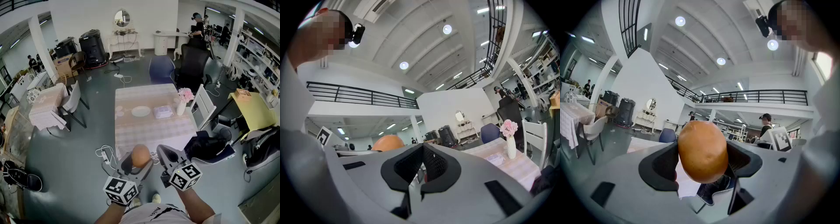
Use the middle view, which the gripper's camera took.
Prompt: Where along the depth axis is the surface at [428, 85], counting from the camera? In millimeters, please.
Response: Its depth is about 7093 mm.

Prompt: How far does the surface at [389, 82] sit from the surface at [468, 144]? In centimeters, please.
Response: Roughly 511.0 cm in a straight line.

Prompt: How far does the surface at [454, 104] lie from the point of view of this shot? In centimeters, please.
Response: Estimated at 317.3 cm.

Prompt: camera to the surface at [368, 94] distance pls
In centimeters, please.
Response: Close to 234.8 cm.

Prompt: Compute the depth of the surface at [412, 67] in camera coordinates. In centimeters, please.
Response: I'd estimate 460.7 cm.

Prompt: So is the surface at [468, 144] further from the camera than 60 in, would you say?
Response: yep

